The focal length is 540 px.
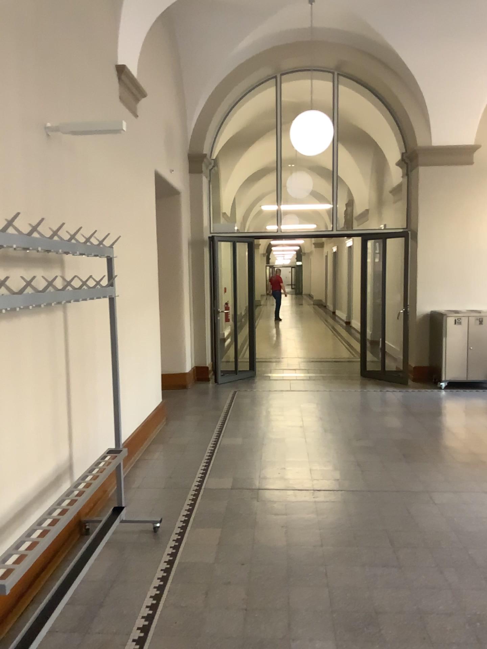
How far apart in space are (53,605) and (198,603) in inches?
26.0

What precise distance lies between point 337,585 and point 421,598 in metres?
0.40

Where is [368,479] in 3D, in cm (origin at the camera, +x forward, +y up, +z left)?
(402, -121, -94)

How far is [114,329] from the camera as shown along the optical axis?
3.81 m

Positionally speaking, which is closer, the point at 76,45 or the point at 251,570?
the point at 251,570

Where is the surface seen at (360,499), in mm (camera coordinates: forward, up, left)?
(3672, -1248, -806)

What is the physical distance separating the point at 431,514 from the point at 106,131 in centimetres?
310

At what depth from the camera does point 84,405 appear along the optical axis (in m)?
3.46

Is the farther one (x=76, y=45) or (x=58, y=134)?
(x=76, y=45)

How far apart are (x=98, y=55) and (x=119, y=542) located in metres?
3.22

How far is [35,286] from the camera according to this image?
8.34 feet

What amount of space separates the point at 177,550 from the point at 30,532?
44.0 inches

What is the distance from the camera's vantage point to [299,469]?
4262 mm

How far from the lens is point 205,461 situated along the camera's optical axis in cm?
446

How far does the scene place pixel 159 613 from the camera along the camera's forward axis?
250cm

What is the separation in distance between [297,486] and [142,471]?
1235 millimetres

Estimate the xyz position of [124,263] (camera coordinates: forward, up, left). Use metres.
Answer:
(4.48, 0.45, 0.99)

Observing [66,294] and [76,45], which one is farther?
[76,45]

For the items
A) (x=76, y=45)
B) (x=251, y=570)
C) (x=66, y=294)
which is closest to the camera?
(x=66, y=294)

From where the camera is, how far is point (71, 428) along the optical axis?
3.23 m

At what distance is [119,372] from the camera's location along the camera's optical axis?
4.31 m

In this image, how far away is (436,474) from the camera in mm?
4070

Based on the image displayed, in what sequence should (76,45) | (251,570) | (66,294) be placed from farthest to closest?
1. (76,45)
2. (251,570)
3. (66,294)
